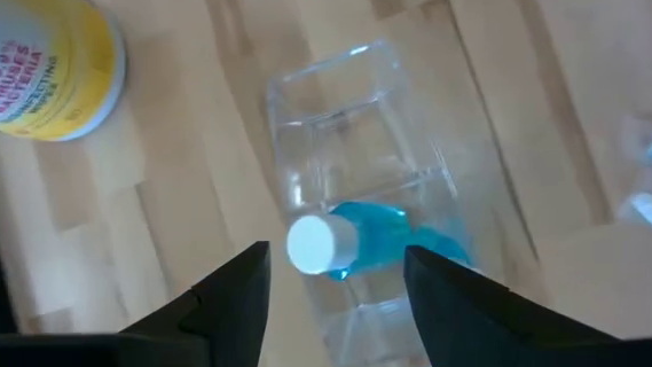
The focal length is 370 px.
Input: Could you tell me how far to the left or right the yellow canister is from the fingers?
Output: Left by 153 mm.
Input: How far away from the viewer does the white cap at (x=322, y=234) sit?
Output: 148 mm.
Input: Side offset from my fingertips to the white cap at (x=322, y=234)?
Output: Left by 3 mm.
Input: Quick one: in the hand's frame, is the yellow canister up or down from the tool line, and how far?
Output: Up by 59 mm.
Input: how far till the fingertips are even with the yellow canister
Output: 108 mm.
